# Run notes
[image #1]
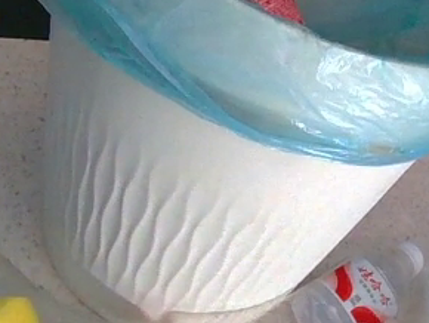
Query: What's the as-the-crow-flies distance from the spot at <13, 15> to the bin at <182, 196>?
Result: Straight-line distance, the spot at <13, 15> to the bin at <182, 196>: 14.1 inches.
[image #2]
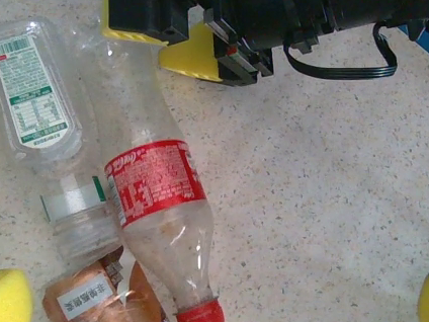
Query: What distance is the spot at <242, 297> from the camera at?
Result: The depth at the spot at <242, 297> is 12.0 inches.
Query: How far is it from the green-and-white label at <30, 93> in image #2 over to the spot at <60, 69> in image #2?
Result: The segment joining the green-and-white label at <30, 93> in image #2 and the spot at <60, 69> in image #2 has a length of 1.0 inches.
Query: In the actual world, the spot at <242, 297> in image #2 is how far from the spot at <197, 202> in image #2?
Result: From the spot at <242, 297> in image #2 to the spot at <197, 202> in image #2 it is 3.6 inches.
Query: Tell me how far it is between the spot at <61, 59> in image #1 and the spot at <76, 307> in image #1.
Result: The distance from the spot at <61, 59> in image #1 to the spot at <76, 307> in image #1 is 7.9 inches.
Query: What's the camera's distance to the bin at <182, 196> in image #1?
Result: Relative to the camera, the bin at <182, 196> in image #1 sits at a depth of 11.7 inches.
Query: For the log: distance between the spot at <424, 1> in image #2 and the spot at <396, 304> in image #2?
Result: The real-world distance between the spot at <424, 1> in image #2 and the spot at <396, 304> in image #2 is approximately 10.1 inches.
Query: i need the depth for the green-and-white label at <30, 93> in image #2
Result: The image puts the green-and-white label at <30, 93> in image #2 at a depth of 9.9 inches.
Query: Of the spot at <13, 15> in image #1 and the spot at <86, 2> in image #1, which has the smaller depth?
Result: Of the spot at <13, 15> in image #1 and the spot at <86, 2> in image #1, the one in front from the camera's view is the spot at <86, 2> in image #1.
